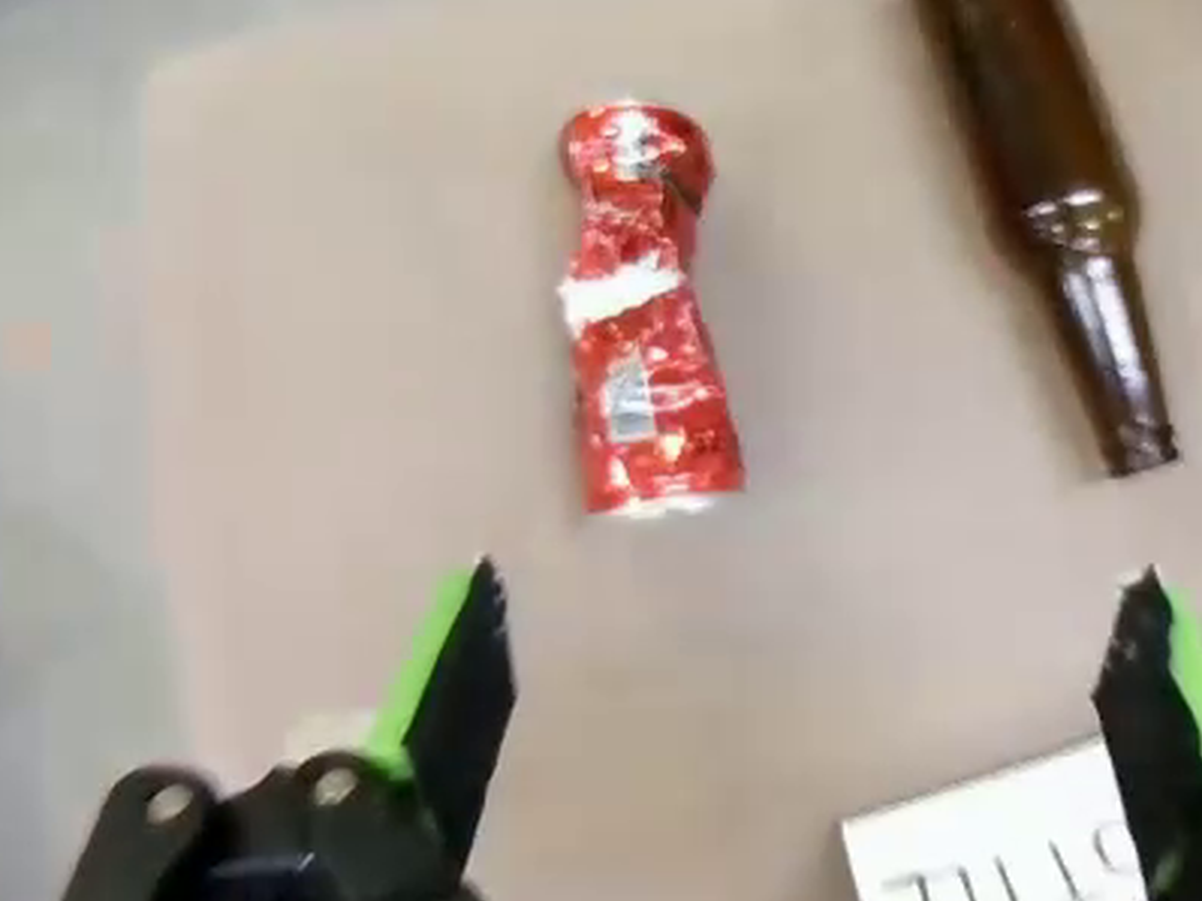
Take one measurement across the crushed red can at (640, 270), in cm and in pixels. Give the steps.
True size ≈ 13.1 cm
Edges: (624, 104), (665, 515)
Apparent size = √((665 − 624)² + (515 − 104)²) = 413 px
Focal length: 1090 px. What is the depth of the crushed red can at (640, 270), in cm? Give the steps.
Distance from the camera = focal length × true size ÷ apparent size = 1090 × 13.1 ÷ 413 = 34.6 cm
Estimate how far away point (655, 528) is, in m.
0.364
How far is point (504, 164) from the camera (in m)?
0.393
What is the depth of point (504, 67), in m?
0.402
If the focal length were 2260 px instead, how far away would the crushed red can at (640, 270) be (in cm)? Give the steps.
Distance from the camera = focal length × true size ÷ apparent size = 2260 × 13.1 ÷ 413 = 71.7 cm
